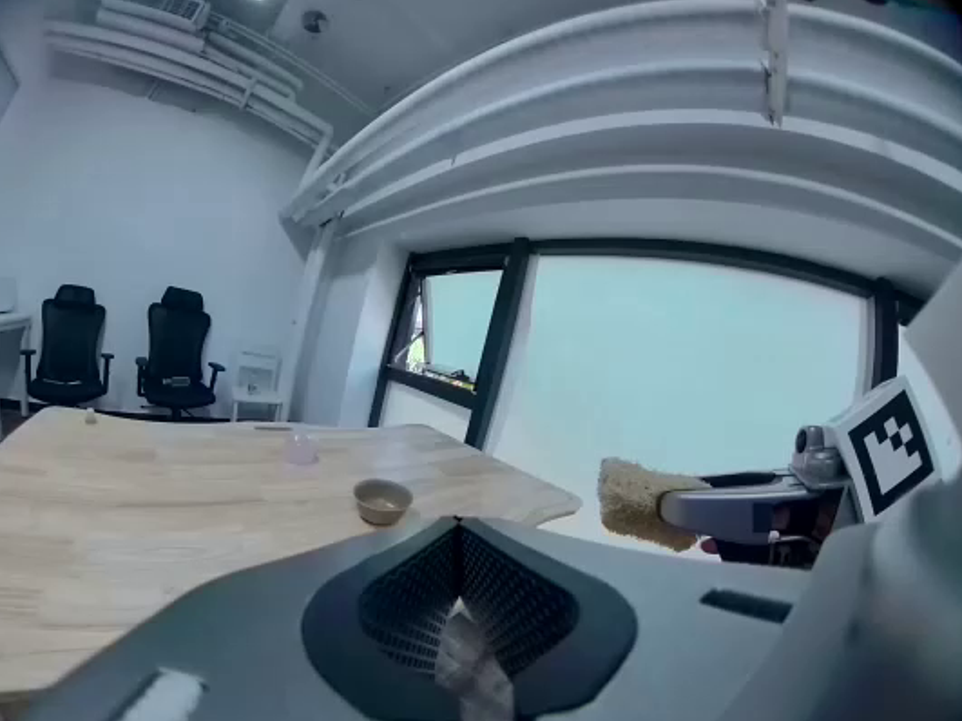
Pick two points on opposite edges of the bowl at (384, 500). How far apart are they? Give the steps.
Physical size ~ 11.4 cm
Opposite edges: (355, 502), (412, 502)
Size in pixels = 412 - 355 = 57 px
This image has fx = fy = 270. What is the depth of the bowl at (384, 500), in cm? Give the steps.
Distance = focal length * physical size / size in pixels = 270 * 11.4 / 57 = 54.0 cm
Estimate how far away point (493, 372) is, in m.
1.380
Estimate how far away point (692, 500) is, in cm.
14.1
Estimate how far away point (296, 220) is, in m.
2.047
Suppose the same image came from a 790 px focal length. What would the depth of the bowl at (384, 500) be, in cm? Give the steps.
Distance = focal length * physical size / size in pixels = 790 * 11.4 / 57 = 158.0 cm
